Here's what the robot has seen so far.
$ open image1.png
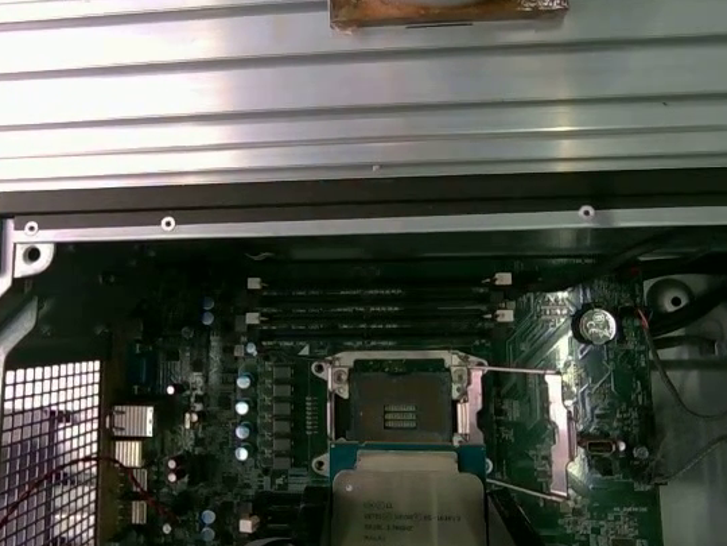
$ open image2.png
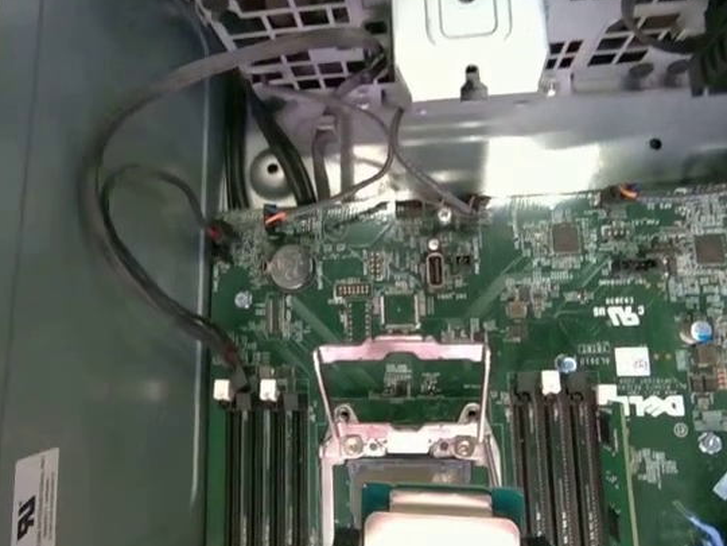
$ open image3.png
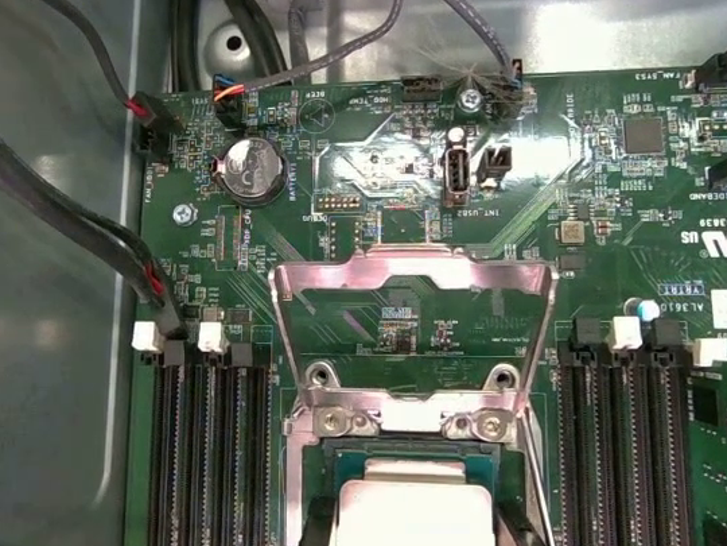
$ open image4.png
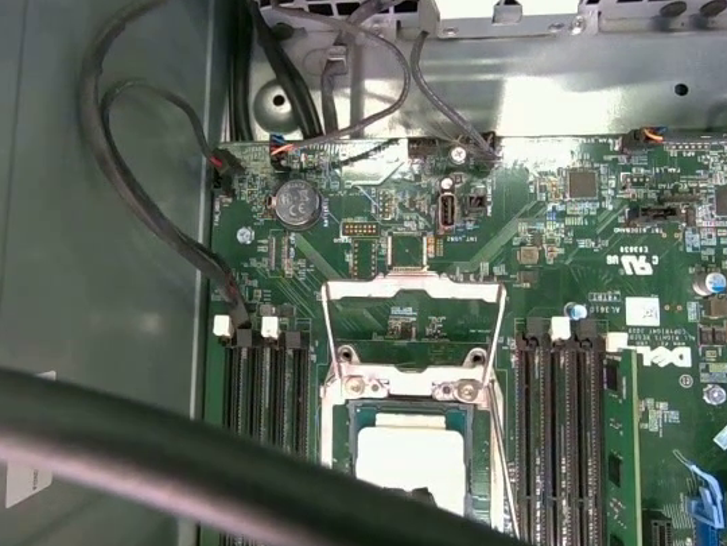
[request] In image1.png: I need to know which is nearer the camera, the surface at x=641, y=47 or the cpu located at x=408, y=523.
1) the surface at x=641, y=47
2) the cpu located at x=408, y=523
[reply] 2) the cpu located at x=408, y=523
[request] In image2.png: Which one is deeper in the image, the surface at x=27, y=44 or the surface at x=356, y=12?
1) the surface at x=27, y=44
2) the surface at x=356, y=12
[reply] 2) the surface at x=356, y=12
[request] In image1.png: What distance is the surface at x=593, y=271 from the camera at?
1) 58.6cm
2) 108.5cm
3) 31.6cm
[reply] 3) 31.6cm
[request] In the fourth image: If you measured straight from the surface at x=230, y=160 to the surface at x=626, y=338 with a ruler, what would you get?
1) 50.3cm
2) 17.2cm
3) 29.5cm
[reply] 2) 17.2cm
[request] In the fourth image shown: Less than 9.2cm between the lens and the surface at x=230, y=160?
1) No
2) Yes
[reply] 1) No
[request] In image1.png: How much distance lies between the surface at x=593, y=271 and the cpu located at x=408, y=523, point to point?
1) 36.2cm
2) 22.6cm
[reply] 2) 22.6cm
